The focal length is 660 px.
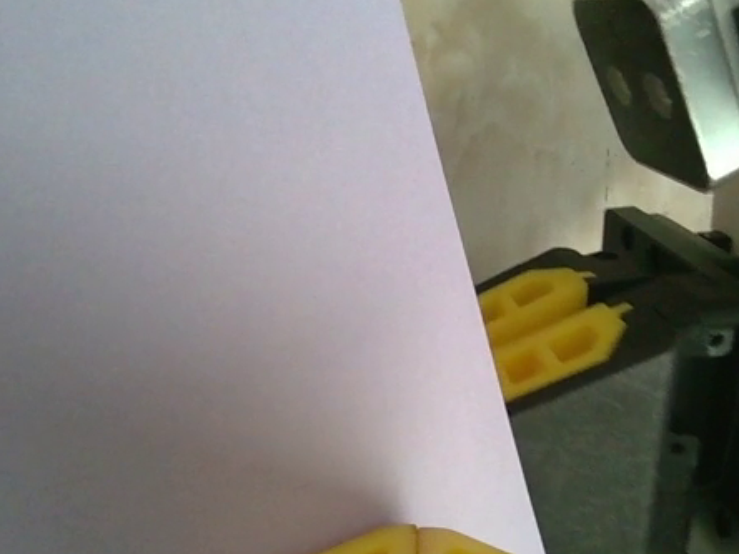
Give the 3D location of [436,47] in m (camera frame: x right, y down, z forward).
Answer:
(0.018, -0.060, 0.176)

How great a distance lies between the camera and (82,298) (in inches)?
2.61

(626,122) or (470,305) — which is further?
(626,122)

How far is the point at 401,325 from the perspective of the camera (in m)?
0.09

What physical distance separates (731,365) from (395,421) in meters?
0.08

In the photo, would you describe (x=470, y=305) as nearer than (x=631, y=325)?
Yes

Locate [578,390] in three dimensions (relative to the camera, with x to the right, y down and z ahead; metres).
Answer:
(0.038, 0.021, 0.116)

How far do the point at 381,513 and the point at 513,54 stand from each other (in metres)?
0.16

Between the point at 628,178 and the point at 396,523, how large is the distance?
230mm

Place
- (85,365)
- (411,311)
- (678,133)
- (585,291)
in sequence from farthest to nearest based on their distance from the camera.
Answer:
(585,291)
(678,133)
(411,311)
(85,365)

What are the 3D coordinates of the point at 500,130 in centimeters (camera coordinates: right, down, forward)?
(4.0, -4.5, 20.2)

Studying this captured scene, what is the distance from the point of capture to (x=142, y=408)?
0.07m

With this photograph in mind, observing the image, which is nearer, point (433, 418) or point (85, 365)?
point (85, 365)

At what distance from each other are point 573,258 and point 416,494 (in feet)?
0.29

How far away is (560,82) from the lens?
0.23 metres

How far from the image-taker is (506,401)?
0.12 meters

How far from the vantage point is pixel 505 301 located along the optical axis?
0.16 m

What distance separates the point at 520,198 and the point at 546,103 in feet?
0.12

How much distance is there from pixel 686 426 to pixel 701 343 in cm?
2.2

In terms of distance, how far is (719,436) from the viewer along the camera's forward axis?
0.428 ft

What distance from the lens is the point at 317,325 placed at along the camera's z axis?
0.08 meters

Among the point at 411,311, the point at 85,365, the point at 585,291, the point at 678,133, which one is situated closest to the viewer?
the point at 85,365

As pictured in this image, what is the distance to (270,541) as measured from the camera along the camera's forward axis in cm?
8.0
